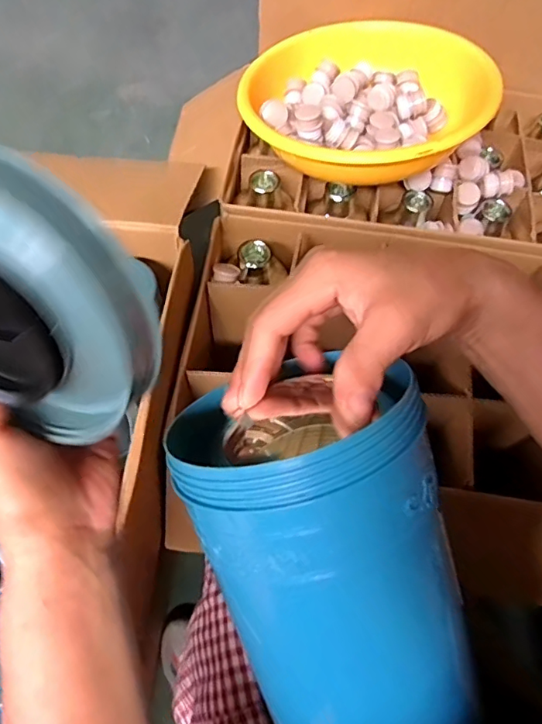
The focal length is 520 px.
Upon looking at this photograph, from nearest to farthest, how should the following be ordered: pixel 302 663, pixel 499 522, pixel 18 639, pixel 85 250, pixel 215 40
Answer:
1. pixel 85 250
2. pixel 18 639
3. pixel 302 663
4. pixel 499 522
5. pixel 215 40

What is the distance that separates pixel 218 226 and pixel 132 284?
1.943ft

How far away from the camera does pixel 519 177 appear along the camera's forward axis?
778mm

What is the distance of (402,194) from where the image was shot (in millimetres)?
823

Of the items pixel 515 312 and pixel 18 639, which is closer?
pixel 18 639

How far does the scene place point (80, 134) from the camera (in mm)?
1233

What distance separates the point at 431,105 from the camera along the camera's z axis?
76.7 cm

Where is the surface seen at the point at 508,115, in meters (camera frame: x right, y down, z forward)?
(0.417, -0.432, 0.911)

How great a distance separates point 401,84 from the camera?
83.1cm

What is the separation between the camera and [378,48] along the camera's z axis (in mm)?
820

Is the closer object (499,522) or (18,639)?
(18,639)

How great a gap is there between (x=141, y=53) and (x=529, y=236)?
127.8cm

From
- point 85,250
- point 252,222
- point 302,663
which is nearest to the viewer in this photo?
point 85,250

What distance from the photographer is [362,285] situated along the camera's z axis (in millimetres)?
241

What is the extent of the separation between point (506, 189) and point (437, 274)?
629mm

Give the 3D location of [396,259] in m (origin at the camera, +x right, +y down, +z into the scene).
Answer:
(0.060, -0.050, 0.250)

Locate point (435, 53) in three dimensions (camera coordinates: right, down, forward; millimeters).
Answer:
(246, -460, 773)

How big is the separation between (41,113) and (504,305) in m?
1.323

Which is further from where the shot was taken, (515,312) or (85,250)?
(515,312)

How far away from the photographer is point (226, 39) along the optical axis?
144.0 centimetres

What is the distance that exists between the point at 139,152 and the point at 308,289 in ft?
3.859

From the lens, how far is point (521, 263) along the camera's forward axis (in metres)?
0.727

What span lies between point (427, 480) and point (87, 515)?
6.22 inches
